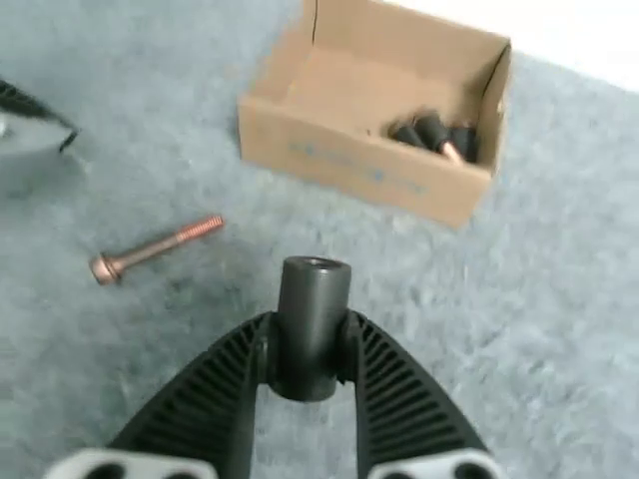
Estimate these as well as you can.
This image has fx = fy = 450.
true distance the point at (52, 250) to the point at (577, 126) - 37.9 cm.
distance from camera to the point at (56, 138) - 20.0 cm.
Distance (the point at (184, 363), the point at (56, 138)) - 11.8 cm.
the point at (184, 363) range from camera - 22.0 cm.
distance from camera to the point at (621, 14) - 35.8 cm.
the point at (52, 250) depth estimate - 24.7 cm.
